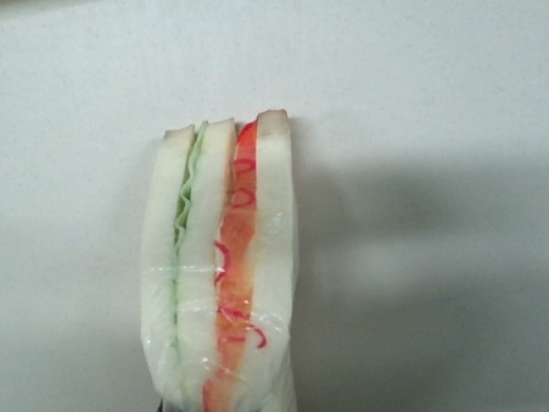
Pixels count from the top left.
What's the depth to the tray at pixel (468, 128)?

19.1 cm

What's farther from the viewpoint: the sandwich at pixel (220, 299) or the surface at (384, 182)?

the surface at (384, 182)

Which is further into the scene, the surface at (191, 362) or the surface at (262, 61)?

the surface at (262, 61)

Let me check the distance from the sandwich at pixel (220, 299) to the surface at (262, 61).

10.2 cm

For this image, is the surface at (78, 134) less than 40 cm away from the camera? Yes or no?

yes

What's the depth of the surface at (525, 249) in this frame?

20.0 cm

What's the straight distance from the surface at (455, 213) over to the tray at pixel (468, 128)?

3.4 cm

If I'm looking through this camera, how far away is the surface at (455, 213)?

19.8 cm

